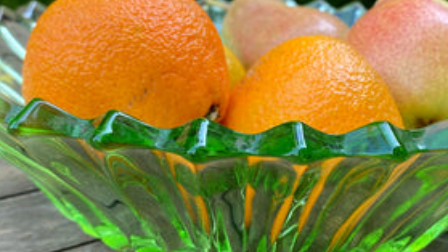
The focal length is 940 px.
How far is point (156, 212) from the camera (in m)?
0.38
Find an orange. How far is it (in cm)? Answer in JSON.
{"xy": [127, 52], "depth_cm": 41.0}
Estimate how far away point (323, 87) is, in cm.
39.0
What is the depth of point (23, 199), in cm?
50.6
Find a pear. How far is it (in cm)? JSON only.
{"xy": [426, 55], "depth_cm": 47.0}
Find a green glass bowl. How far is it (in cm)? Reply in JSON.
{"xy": [252, 175], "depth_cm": 35.0}
